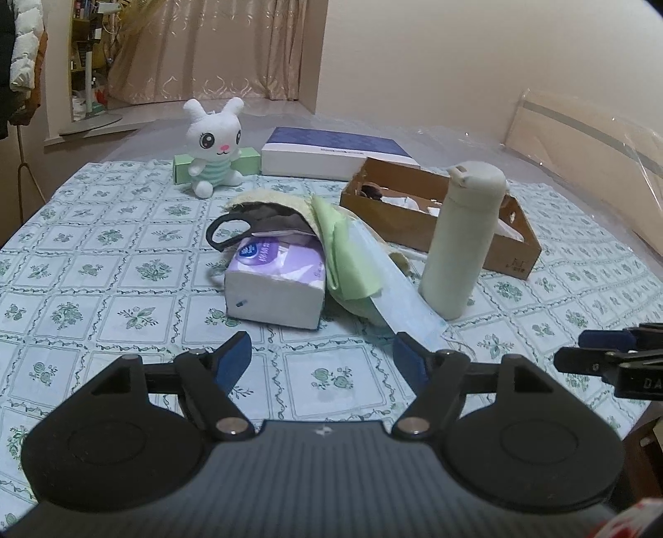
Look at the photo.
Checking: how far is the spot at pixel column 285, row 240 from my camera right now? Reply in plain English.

About 31.3 cm from the camera.

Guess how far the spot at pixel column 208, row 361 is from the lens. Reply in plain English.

The camera is 9.7 cm from the spot at pixel column 208, row 361.

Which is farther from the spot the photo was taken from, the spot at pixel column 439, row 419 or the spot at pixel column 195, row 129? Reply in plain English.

That's the spot at pixel column 195, row 129.

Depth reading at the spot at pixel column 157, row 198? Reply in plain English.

I'd say 51.5 cm.

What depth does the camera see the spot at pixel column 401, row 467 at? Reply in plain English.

About 4.7 cm.

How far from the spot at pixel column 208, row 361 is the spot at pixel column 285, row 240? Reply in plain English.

That's roughly 22.3 cm.

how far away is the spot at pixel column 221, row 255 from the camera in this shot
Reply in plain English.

Close to 40.0 cm.

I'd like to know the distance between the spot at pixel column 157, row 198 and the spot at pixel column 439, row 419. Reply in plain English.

Roughly 58.7 cm.

